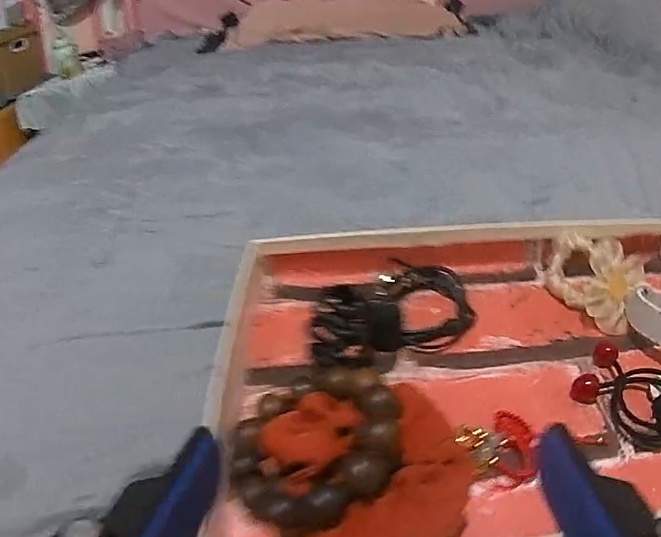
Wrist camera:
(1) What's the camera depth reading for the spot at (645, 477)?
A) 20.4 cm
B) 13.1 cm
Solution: A
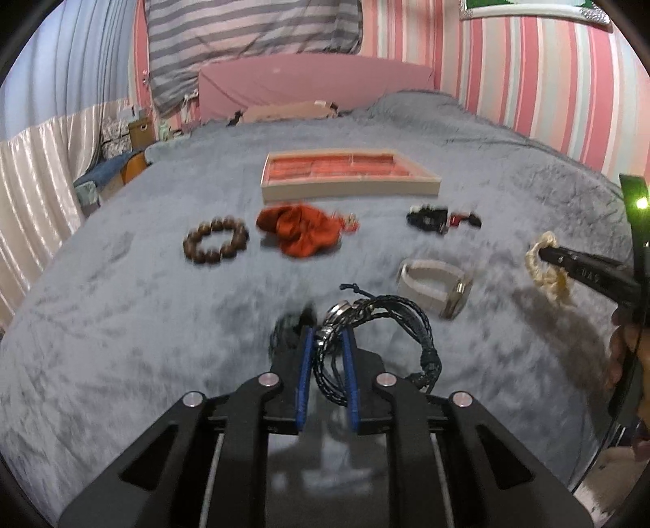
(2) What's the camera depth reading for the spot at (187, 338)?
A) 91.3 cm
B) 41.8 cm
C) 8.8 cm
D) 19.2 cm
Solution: D
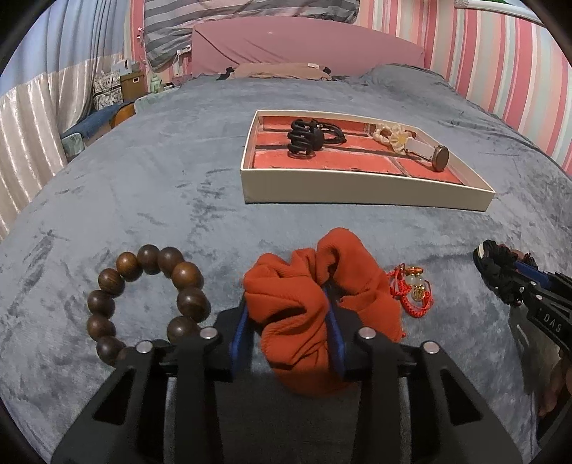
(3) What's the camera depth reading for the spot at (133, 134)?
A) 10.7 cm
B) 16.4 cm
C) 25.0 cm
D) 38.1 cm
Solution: D
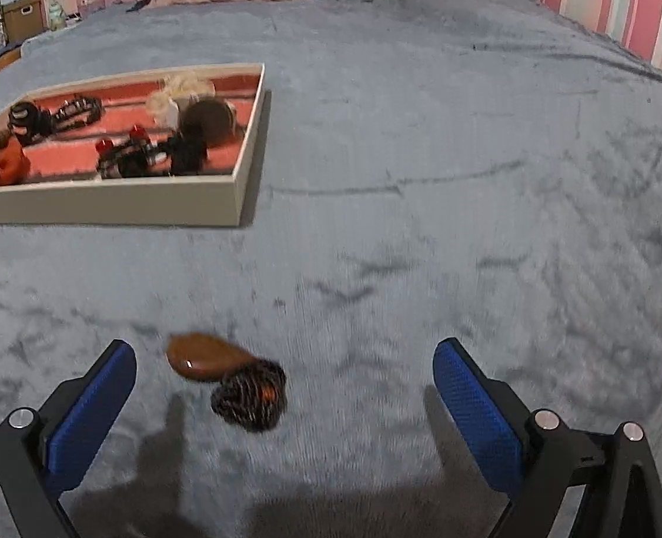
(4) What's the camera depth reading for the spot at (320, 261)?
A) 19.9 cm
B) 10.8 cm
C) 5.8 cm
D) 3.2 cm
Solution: A
